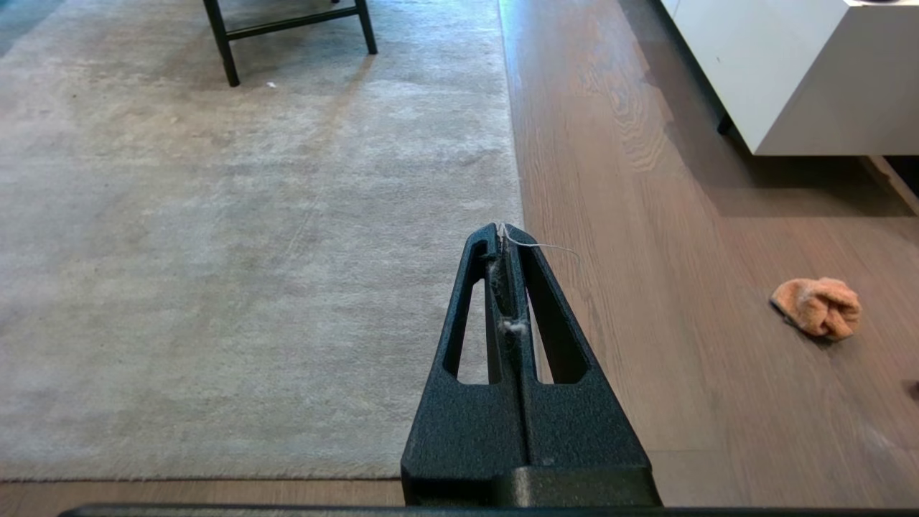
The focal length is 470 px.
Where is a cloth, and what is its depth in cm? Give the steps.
Position in the image: (819, 307)
Endpoints: (810, 335), (821, 277)
Apparent span = √((821 − 810)² + (335 − 277)²) = 59 px
Actual span ≈ 10.3 cm
Depth = focal length × actual span ÷ apparent span = 470 × 10.3 ÷ 59 = 82.1 cm
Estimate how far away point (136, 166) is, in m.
1.057
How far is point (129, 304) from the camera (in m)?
0.844
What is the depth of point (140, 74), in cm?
128.2
